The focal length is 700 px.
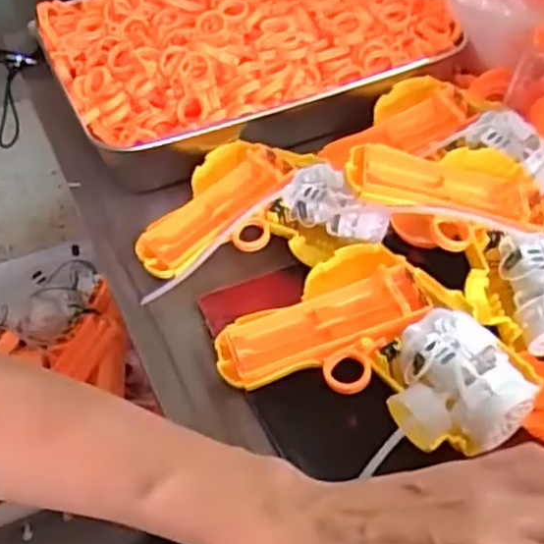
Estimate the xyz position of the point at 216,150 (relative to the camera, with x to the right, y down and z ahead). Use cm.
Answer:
(-4.0, -8.6, 49.4)

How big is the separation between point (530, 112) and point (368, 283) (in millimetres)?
195

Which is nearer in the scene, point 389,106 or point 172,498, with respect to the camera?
point 172,498

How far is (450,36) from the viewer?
0.545 meters

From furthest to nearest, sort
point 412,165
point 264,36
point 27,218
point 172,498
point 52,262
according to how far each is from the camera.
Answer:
point 27,218 → point 52,262 → point 264,36 → point 412,165 → point 172,498

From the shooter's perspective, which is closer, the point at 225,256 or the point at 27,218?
the point at 225,256

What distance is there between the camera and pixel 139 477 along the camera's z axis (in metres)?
0.292

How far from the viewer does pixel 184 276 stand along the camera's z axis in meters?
0.444

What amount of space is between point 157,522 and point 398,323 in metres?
0.164

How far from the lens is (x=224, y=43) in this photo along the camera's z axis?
517 millimetres

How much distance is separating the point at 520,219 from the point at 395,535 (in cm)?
21.6

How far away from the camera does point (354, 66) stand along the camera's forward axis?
1.709 ft

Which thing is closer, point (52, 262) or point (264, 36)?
point (264, 36)

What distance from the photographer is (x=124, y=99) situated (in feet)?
1.640

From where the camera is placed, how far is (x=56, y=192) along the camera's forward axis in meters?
1.482

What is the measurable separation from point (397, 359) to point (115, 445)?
6.05 inches

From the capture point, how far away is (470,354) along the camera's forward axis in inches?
14.22

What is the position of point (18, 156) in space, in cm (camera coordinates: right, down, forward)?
(-58.2, -26.4, 156.2)

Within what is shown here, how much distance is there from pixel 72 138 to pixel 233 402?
297 millimetres

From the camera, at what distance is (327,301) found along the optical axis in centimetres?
40.5

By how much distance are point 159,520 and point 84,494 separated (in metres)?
0.035

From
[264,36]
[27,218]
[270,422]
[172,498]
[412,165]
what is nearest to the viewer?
[172,498]

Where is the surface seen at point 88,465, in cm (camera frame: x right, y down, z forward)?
(-7.6, 8.1, 29.1)
